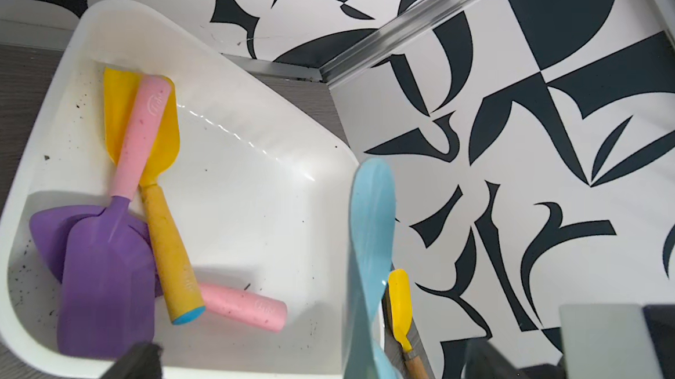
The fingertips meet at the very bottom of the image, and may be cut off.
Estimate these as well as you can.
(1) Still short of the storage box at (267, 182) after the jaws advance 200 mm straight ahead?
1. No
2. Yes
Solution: 2
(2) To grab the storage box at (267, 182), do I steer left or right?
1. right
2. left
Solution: 2
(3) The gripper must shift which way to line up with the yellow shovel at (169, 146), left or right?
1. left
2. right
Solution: 1
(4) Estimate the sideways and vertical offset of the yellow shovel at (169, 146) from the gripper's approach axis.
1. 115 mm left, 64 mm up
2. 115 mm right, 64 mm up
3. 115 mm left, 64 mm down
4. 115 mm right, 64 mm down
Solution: 3
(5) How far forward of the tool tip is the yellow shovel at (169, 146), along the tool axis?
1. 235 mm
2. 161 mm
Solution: 1
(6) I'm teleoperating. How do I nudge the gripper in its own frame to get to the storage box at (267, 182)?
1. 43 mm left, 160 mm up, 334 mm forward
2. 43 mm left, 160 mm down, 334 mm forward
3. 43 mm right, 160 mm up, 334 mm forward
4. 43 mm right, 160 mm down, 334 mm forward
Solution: 2
